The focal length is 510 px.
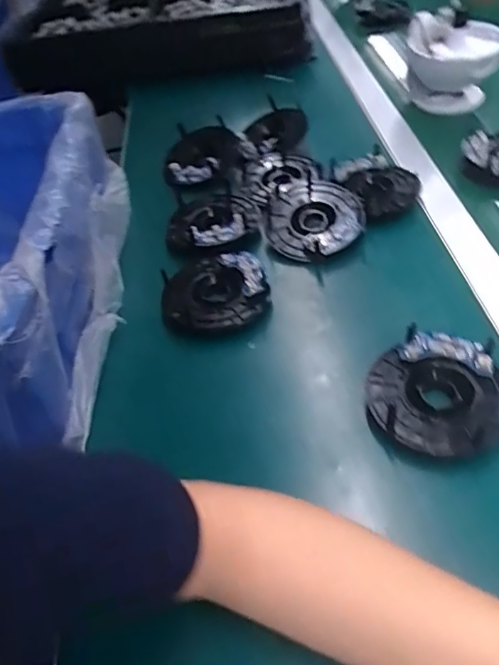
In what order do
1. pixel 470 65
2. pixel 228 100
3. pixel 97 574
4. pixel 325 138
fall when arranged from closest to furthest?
pixel 97 574, pixel 470 65, pixel 228 100, pixel 325 138

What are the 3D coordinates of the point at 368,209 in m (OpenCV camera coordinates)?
(0.124, -0.128, 0.534)

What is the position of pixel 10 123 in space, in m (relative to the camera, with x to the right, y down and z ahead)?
(-0.293, -0.256, 0.626)

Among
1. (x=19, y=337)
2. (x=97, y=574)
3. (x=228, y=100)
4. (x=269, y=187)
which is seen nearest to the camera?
(x=97, y=574)

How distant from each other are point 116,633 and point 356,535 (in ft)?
0.506

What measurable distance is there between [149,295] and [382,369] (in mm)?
233

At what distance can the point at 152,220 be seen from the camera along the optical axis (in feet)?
1.909

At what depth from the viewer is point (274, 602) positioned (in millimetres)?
244

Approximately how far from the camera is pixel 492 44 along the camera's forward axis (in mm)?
643

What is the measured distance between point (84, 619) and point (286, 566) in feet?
0.438

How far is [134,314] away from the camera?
0.487 metres

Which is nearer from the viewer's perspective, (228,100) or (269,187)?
(269,187)

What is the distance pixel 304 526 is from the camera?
25.5 centimetres

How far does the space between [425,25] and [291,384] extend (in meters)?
0.508

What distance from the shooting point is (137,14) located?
3.144 feet

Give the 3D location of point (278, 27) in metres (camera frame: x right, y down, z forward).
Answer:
(0.045, -0.470, 0.793)

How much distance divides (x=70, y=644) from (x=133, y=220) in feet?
1.389

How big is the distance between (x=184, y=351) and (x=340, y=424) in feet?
0.493

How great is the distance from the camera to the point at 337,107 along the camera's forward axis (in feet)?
3.082

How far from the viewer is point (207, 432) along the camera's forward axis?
40.0cm

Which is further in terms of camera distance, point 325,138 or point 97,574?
point 325,138

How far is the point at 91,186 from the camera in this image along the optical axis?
0.514 m

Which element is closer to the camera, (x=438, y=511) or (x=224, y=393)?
(x=438, y=511)
